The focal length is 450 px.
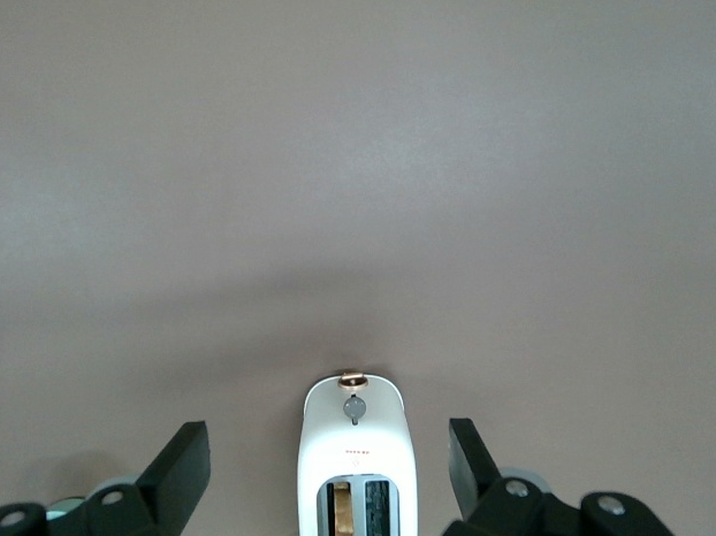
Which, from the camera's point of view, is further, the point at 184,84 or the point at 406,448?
the point at 184,84

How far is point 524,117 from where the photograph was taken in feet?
1.89

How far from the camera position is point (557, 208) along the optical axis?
595 millimetres

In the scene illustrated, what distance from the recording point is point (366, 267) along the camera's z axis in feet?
1.98

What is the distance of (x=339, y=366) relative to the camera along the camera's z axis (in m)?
0.62

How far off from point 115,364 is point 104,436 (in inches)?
4.45

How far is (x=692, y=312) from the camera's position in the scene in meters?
0.62

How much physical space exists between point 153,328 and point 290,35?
1.411ft

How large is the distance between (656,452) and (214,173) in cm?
74.7

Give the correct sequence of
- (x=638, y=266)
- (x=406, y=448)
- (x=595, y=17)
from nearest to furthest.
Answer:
(x=406, y=448) → (x=595, y=17) → (x=638, y=266)

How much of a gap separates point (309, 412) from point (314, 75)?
0.43m

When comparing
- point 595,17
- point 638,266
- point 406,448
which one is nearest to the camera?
point 406,448

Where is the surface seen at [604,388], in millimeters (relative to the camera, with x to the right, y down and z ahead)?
(354, 173, 634)

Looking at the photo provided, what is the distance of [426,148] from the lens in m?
0.58

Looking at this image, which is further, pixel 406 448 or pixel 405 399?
pixel 405 399

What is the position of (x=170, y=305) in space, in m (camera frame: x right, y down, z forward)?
(-0.257, 0.051, 0.609)

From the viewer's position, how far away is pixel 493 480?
115 mm

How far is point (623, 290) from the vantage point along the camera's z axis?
24.12 inches

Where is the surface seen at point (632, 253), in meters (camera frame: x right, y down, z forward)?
(0.376, -0.020, 0.605)

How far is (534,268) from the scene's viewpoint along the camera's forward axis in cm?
60.7

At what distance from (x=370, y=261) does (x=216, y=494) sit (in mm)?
413

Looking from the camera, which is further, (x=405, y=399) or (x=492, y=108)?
(x=405, y=399)

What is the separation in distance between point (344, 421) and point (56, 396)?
0.43 meters
